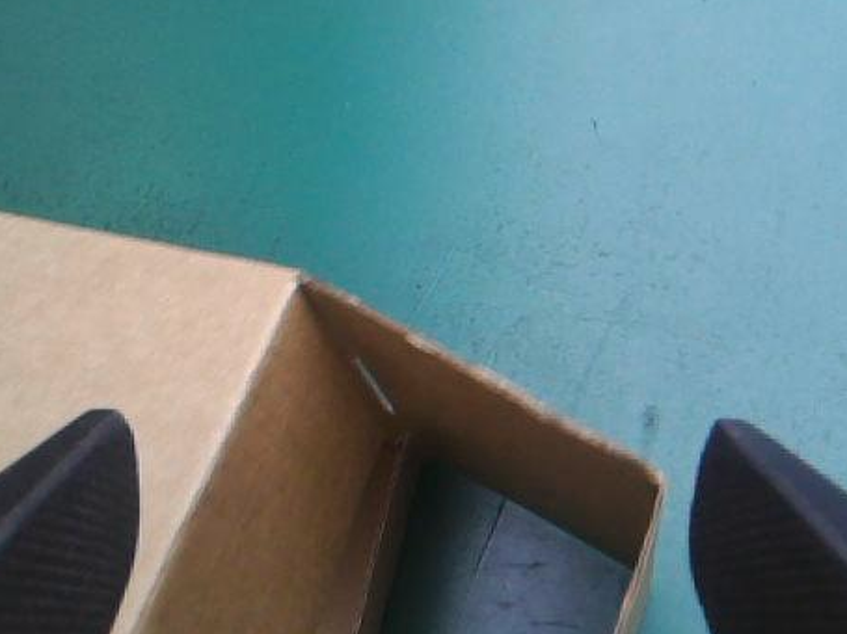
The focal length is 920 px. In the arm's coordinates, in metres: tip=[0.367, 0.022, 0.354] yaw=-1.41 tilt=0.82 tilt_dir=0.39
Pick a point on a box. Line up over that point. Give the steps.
Box: at (285, 409)
Going straight down, the gripper lands at: (561, 607)
Gap right in the image ≈ -0.075 m
Gap up in the image ≈ 0.051 m
Image right, in the arm's axes = (cos(yaw), sin(yaw)) = (cos(-1.41), sin(-1.41)) = (0.160, -0.987)
Image up, in the arm's axes = (-sin(yaw), cos(yaw)) = (0.987, 0.160)
Move = gap right * image right + gap up * image up = -0.075 * (0.160, -0.987) + 0.051 * (0.987, 0.160) = (0.038, 0.082) m
Target = tip + move = (0.367, 0.022) + (0.038, 0.082) = (0.405, 0.104) m
Length of the move = sqrt(0.038^2 + 0.082^2) = 0.090 m
Lined up to begin with (within 0.02 m)? 0.090 >= 0.02, so no
